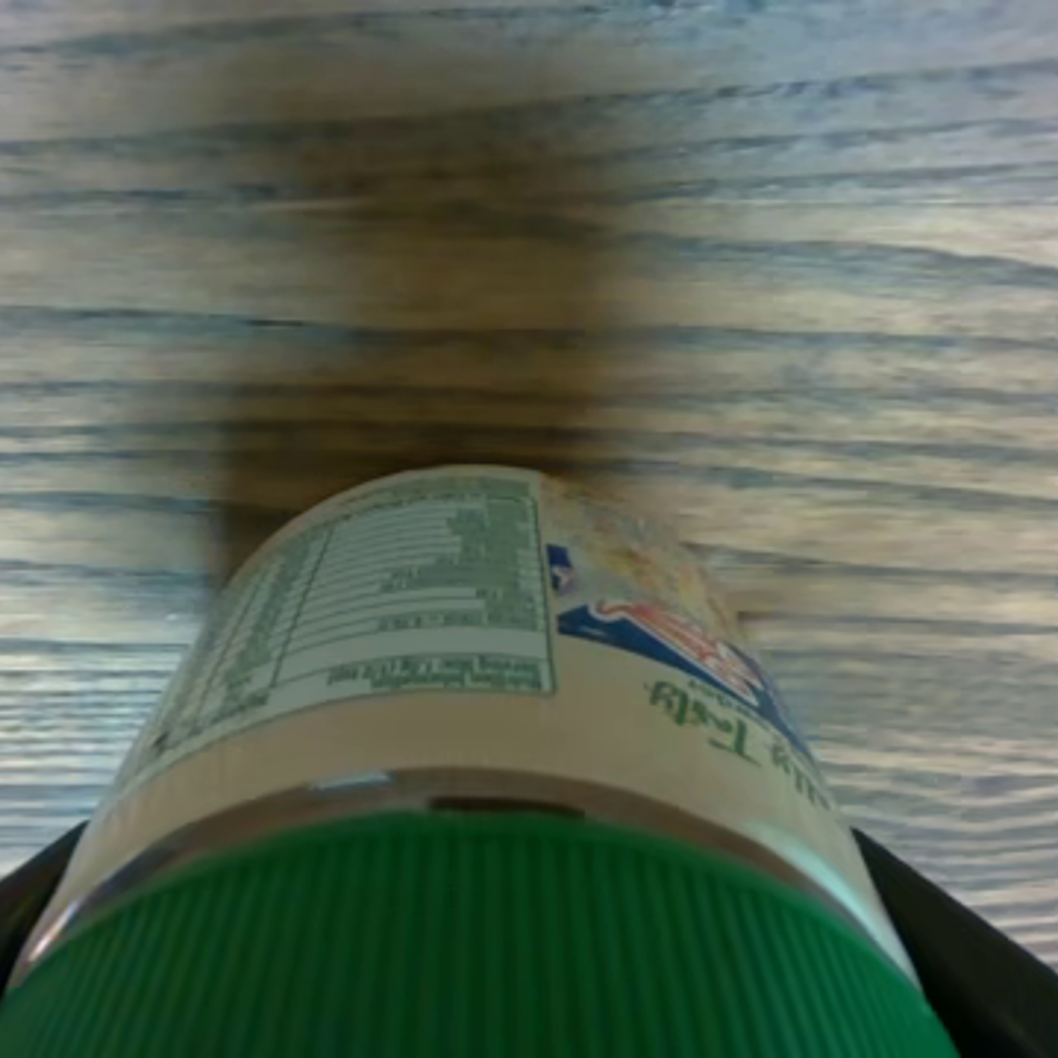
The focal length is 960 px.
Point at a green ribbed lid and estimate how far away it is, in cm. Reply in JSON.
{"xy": [409, 936], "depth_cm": 5.6}
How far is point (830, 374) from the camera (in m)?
0.105
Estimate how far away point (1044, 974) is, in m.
0.064
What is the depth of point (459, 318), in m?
0.102
